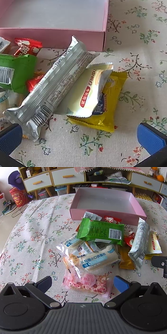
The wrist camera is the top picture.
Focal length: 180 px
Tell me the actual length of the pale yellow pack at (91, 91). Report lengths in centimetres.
8.4
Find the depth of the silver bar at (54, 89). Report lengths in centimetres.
19.6
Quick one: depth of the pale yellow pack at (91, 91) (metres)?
0.203
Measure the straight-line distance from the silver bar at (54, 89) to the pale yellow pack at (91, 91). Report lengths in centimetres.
4.3
